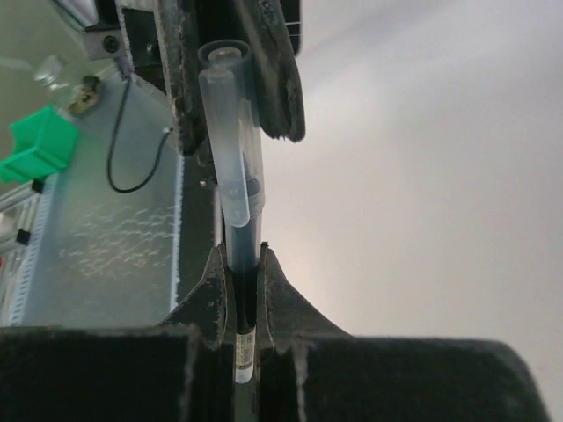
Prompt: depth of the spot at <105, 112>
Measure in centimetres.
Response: around 79.1 cm

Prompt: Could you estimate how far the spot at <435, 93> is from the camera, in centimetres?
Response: around 44.9 cm

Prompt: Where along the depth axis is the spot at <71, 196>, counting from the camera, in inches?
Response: around 27.9 in

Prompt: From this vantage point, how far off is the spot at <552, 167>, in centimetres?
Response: around 36.0 cm

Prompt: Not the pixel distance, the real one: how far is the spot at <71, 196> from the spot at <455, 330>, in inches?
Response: around 27.0 in

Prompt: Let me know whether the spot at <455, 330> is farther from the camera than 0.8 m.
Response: no

